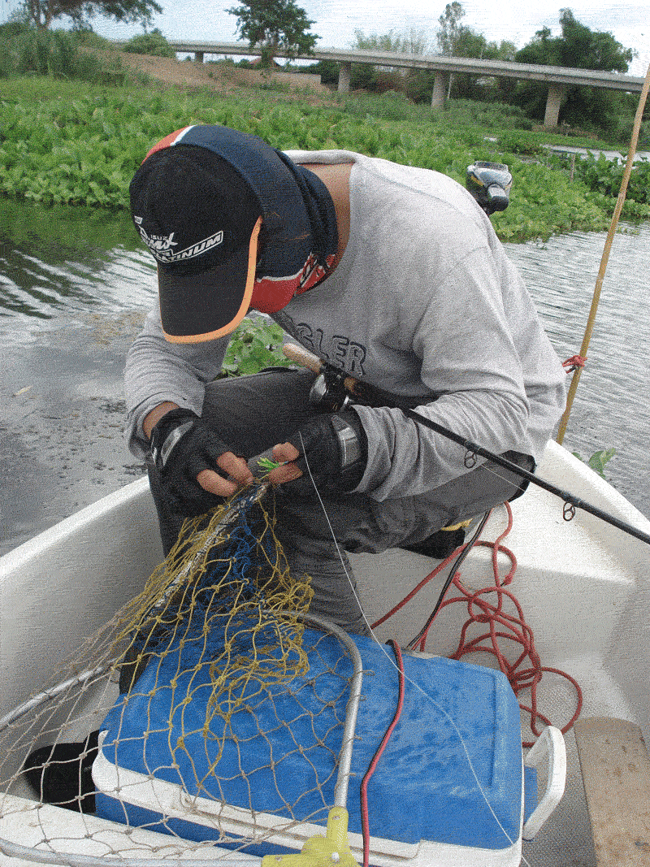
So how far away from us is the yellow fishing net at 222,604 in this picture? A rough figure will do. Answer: 1.7 m
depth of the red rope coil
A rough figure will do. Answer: 2.1 m
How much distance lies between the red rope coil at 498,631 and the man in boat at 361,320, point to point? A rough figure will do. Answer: 0.7 m
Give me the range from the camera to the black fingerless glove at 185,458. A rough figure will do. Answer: 1.7 m
